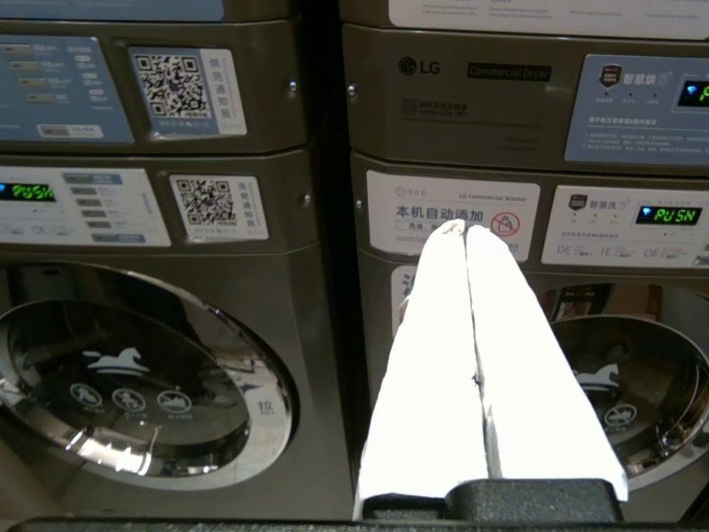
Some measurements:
If the QR sticker at x=171, y=76 had to go to where the green display reading PUSH at x=7, y=191 is, what would the move be in the camera's left/right, up/down and forward/back directions? In m, please. No need to be exact. Use signs: + is right and up and forward. Return JSON. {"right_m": -0.23, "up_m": -0.10, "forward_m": 0.08}
Is the QR sticker at x=171, y=76 less broad than 0.09 m? Return JSON. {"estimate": true}
